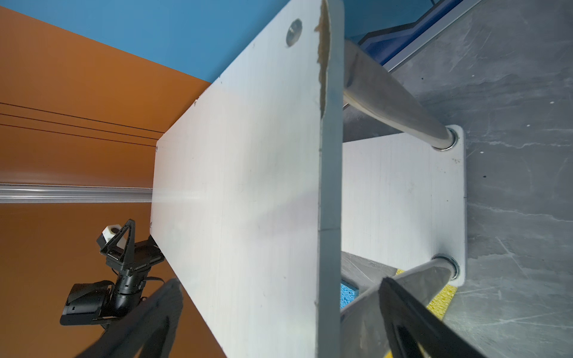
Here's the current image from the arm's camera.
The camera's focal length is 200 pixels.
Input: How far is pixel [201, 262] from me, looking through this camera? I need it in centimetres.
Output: About 19.3 centimetres
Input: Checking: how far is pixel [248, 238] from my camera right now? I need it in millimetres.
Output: About 132 millimetres
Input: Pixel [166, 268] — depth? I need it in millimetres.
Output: About 767 millimetres
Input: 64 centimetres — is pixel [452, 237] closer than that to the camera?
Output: Yes
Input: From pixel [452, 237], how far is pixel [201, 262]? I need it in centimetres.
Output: About 30.9 centimetres
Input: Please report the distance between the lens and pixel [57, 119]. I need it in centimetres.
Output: About 41.6 centimetres
